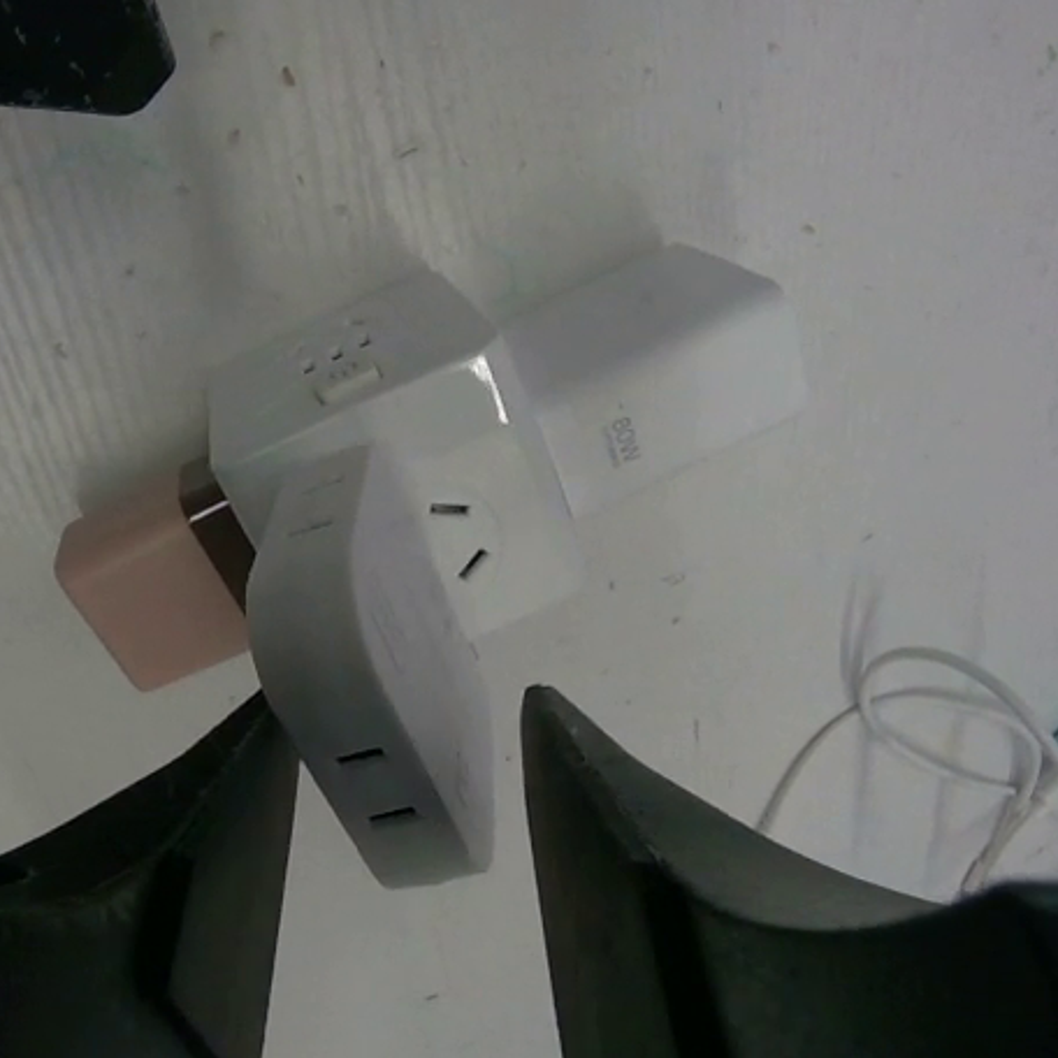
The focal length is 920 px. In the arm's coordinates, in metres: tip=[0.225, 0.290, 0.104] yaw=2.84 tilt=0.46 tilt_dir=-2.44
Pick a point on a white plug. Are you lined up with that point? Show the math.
White plug: pixel (365, 662)
Going straight down, the gripper lands at: (404, 681)
Offset right in the picture ≈ -0.012 m
Offset up in the picture ≈ 0.020 m
Picture right, in the arm's axes = (cos(yaw), sin(yaw)) = (cos(2.84), sin(2.84)) = (-0.955, 0.297)
Picture up, in the arm's axes = (-sin(yaw), cos(yaw)) = (-0.297, -0.955)
Move = offset right × picture right + offset up × picture up = -0.012 × (-0.955, 0.297) + 0.020 × (-0.297, -0.955) = (0.006, -0.023) m
Goal = tip + move = (0.225, 0.290) + (0.006, -0.023) = (0.231, 0.267) m
Length of the move = √(0.006² + (-0.023)²) = 0.024 m
Lined up (within 0.02 m)? 0.024 ≥ 0.02, so no
